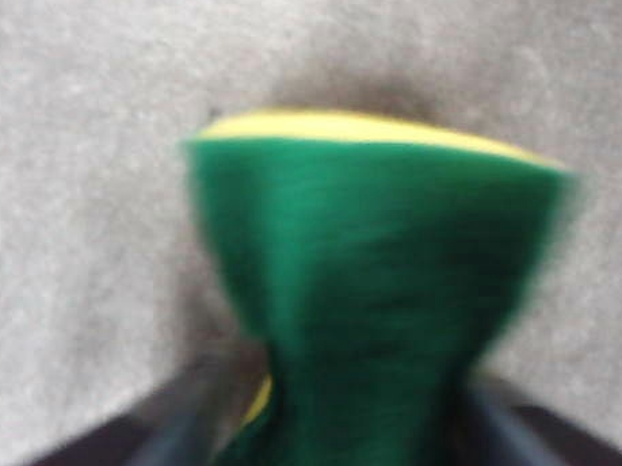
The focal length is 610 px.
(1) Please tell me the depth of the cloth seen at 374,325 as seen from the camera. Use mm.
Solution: ~114 millimetres
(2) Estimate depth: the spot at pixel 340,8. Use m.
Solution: ~0.135 metres
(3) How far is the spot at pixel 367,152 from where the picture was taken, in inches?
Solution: ~4.8 inches
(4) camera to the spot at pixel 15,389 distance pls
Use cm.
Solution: ~13.8 centimetres
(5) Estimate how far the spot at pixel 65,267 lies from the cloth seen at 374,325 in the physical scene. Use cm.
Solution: ~7.1 centimetres
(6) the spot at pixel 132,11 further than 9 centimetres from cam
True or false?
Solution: True
